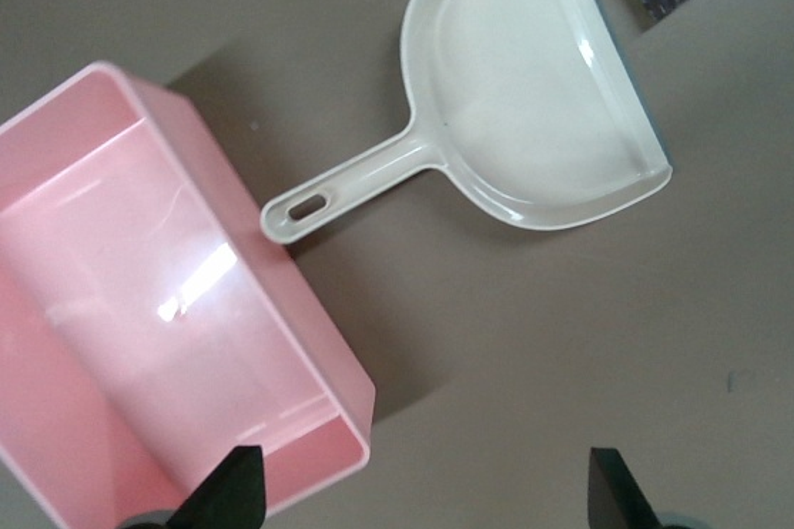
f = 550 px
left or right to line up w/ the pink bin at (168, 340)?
Left.

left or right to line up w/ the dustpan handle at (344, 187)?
Left.

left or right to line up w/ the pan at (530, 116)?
Right.

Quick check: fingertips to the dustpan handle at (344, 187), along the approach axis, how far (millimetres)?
279 millimetres.

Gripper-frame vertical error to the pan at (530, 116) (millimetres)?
162 millimetres up.

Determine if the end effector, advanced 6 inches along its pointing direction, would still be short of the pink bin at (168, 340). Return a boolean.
True

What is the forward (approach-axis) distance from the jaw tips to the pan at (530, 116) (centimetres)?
29.7 centimetres.

